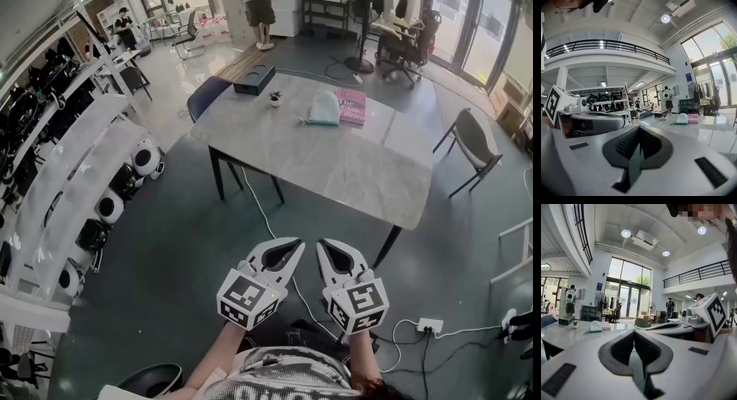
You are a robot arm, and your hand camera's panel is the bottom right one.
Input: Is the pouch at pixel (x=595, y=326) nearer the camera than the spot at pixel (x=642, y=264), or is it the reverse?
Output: The pouch at pixel (x=595, y=326)
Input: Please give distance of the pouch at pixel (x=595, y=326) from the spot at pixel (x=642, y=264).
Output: ~5.1 m
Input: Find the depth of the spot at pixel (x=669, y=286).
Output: ~4.6 m
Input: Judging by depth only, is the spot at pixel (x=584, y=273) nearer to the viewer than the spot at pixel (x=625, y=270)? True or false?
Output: True
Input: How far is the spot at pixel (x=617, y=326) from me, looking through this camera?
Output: ~0.9 m
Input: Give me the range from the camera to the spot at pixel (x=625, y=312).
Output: ~4.1 m
